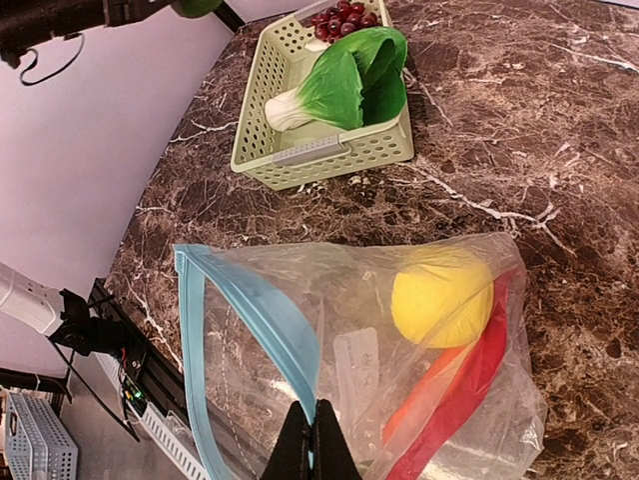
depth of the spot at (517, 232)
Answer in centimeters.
Close to 28.3 centimeters.
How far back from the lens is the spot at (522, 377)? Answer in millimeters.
I'd estimate 230 millimeters.
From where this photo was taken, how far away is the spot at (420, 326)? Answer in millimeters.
The camera is 220 millimeters from the spot at (420, 326).
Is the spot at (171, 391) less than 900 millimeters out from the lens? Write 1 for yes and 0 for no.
1
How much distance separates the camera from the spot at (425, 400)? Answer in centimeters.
Its depth is about 22.1 centimeters.
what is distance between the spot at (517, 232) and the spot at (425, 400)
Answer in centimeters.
Just about 17.8 centimeters.
